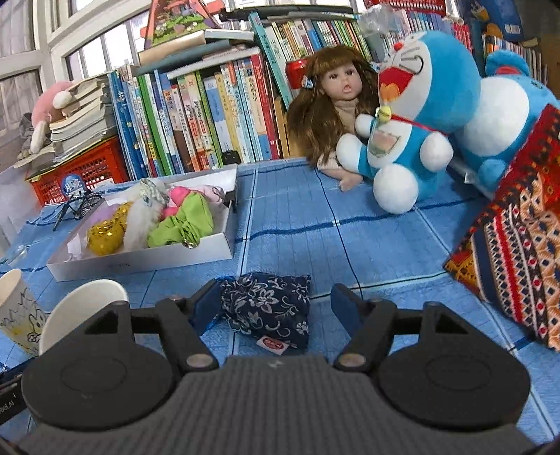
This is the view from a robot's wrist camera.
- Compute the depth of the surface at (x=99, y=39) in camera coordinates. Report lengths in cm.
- Approximately 59 centimeters
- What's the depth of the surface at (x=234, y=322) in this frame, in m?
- Approximately 0.19 meters
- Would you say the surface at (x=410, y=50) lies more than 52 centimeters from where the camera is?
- No
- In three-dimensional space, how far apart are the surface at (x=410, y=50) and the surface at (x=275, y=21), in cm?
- Approximately 34 centimeters
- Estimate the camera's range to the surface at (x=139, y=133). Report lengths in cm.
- Approximately 50 centimeters
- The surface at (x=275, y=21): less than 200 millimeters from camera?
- No
